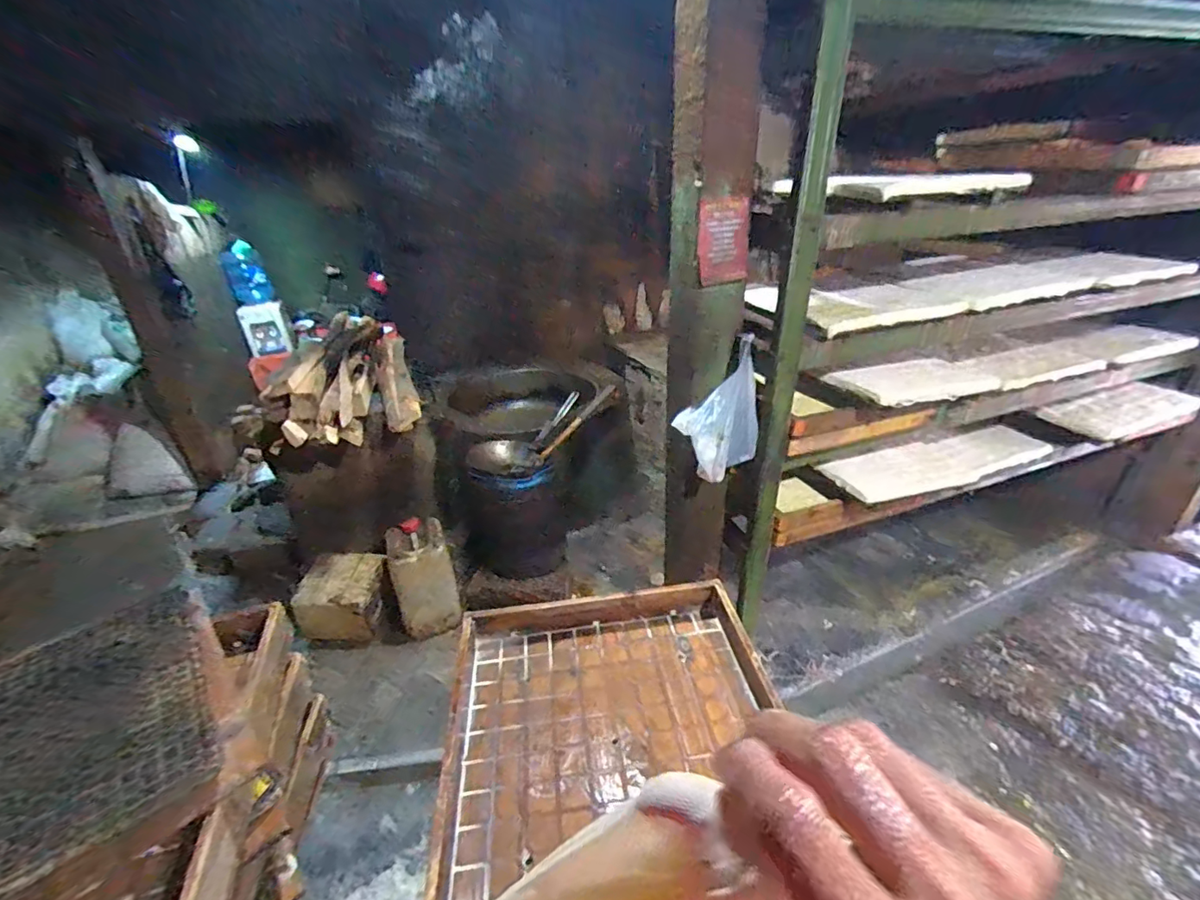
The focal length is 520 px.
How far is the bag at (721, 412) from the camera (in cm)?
147.6
